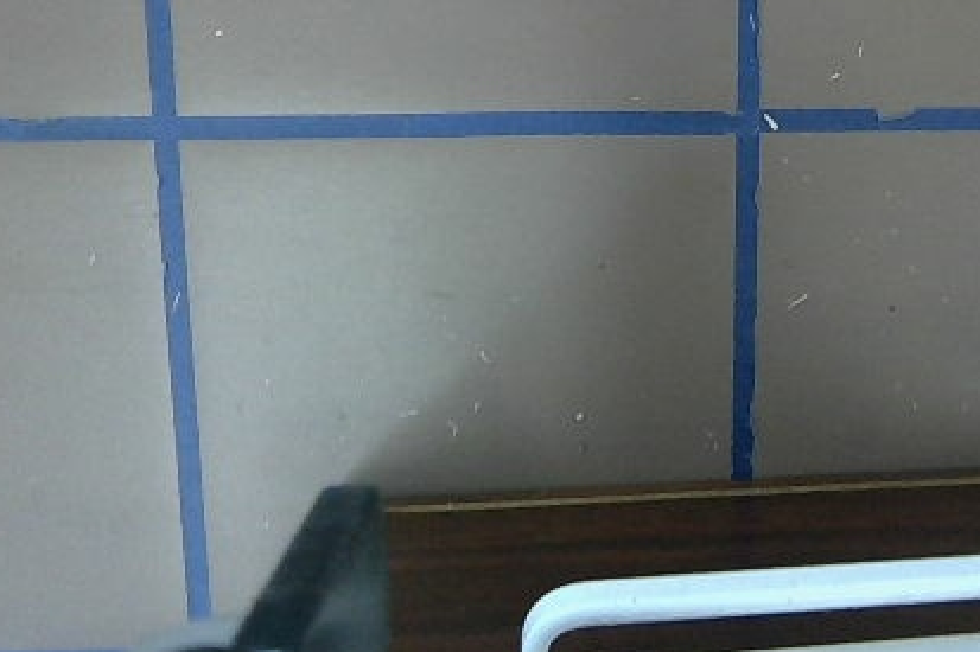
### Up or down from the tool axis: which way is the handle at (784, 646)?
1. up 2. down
2.

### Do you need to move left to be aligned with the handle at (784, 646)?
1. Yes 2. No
2.

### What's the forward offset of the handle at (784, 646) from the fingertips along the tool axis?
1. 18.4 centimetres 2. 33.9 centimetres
1.

